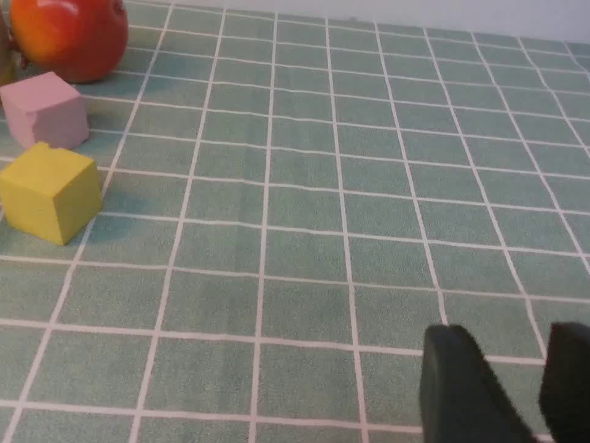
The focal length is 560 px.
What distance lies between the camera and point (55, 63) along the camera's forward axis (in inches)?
14.96

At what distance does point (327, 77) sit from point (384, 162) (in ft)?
0.378

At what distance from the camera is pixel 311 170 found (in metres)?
0.369

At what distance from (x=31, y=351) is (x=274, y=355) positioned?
10.9 cm

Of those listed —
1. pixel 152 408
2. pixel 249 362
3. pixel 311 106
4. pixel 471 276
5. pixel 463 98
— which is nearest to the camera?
pixel 152 408

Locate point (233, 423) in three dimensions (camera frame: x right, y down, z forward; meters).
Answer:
(-0.026, 0.085, 0.234)

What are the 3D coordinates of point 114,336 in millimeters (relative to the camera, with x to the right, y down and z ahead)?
(-84, 53, 258)

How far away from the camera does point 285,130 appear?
0.400 m

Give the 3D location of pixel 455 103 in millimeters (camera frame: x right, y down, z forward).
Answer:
(129, -95, 454)

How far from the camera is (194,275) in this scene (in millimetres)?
291

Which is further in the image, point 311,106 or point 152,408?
point 311,106

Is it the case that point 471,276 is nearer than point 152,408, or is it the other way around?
point 152,408

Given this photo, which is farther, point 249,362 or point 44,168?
point 44,168

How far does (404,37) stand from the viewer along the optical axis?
532mm

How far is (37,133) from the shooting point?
1.088 feet

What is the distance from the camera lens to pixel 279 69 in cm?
46.4

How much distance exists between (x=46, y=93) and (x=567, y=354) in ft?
1.058

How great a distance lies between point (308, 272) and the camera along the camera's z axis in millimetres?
301

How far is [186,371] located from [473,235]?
18.9 cm

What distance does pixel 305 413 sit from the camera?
0.789ft

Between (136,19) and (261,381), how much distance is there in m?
0.375

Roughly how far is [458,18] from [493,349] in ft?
1.263

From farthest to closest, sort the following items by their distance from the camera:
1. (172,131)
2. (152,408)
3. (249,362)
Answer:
(172,131) > (249,362) > (152,408)
